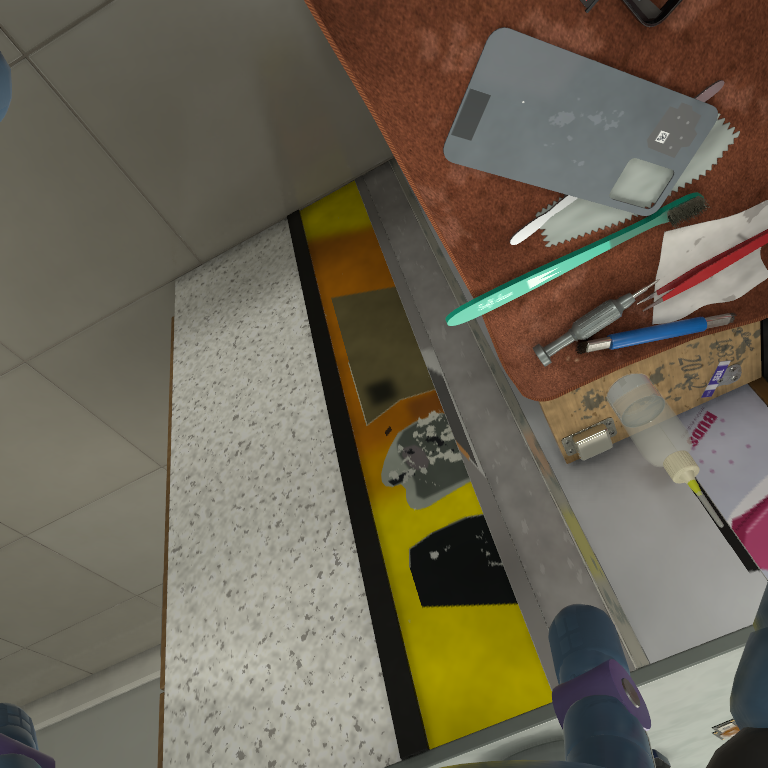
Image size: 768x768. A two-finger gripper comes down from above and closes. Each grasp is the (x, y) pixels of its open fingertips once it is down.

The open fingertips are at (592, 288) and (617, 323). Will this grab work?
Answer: Yes

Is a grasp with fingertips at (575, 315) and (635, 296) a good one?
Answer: No

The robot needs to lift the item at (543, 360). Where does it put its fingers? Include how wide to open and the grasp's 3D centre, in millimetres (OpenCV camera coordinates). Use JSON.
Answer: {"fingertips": [[559, 302], [578, 353]], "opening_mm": 60, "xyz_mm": [140, -41, 491]}

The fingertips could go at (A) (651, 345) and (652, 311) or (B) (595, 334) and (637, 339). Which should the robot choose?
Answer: A

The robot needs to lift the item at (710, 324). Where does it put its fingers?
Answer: [[650, 343], [658, 312]]

